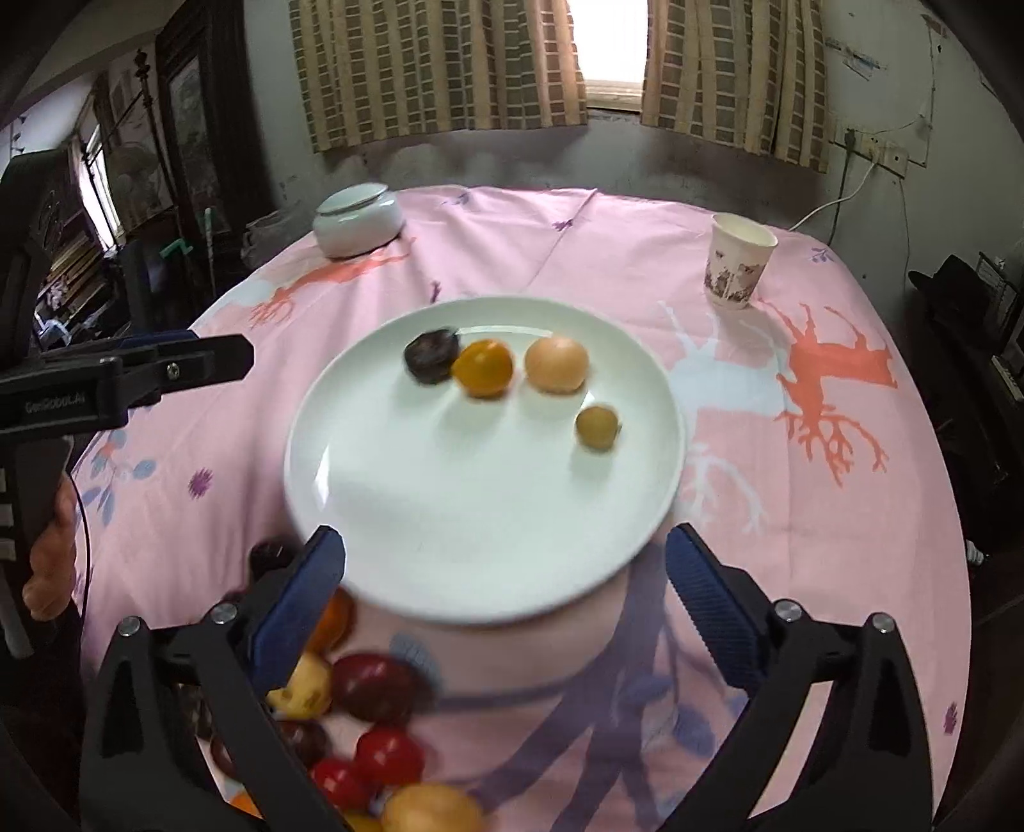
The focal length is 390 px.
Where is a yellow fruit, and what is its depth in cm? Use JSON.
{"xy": [485, 368], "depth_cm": 26.8}
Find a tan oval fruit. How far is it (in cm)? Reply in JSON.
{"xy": [599, 425], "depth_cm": 23.0}
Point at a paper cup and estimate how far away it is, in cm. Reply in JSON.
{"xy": [741, 244], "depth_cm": 28.8}
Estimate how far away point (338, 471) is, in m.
0.25
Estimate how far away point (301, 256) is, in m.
0.53
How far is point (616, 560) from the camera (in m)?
0.17
